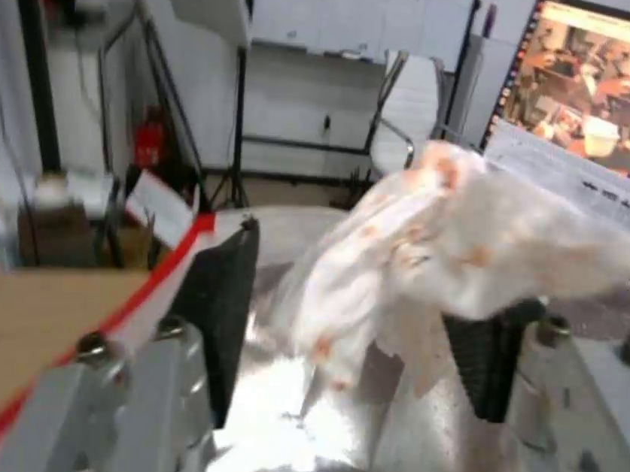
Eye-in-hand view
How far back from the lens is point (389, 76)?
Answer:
227 cm
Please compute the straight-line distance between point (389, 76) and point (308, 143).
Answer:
91 cm
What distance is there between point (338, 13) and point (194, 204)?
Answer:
143 cm
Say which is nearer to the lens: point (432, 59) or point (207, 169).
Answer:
point (432, 59)
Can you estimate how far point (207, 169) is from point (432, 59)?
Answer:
177 cm
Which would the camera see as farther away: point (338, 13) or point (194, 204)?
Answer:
point (338, 13)
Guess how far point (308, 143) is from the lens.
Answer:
301 cm
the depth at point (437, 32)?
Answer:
294 cm
